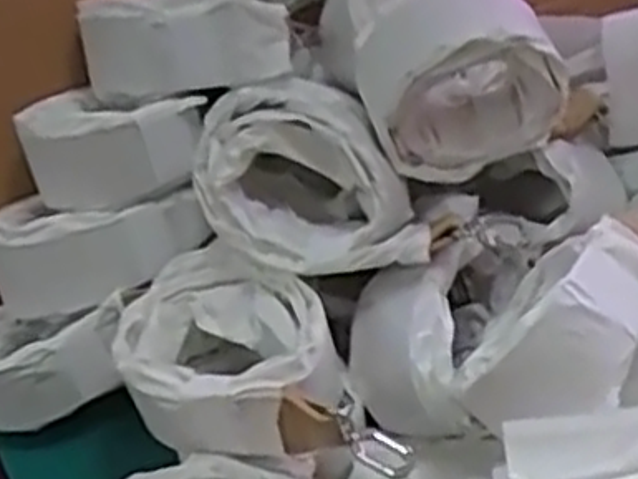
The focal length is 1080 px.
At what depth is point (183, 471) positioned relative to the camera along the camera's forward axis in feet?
1.633

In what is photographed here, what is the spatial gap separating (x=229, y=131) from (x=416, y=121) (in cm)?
8.9

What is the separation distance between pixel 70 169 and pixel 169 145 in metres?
0.059

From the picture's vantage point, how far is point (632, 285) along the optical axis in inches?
17.99

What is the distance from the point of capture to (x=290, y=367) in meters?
0.480

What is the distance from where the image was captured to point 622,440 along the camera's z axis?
430mm

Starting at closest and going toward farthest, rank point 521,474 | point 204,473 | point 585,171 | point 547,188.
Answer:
point 521,474 → point 204,473 → point 585,171 → point 547,188

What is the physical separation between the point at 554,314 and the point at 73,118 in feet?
0.903

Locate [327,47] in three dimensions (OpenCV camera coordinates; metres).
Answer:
(0.005, -0.107, 0.607)

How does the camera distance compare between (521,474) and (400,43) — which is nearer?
(521,474)

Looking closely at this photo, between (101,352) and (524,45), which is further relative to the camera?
(101,352)

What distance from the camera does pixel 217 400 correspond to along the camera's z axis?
483 mm

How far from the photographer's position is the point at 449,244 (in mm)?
517

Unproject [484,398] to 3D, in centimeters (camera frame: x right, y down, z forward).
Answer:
(7.2, 6.9, 46.7)

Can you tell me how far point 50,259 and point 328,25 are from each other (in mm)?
198

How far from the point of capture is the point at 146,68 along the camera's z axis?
0.581 meters

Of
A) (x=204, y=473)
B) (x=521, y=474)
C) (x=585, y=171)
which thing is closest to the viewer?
(x=521, y=474)

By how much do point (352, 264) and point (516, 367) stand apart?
10.2 centimetres

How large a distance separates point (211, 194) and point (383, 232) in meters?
0.084

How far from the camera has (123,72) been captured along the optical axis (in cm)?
59.0

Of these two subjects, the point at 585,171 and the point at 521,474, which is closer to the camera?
the point at 521,474

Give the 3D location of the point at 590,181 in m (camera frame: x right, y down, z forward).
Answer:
(0.139, -0.030, 0.546)

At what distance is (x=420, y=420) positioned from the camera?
53.5 cm
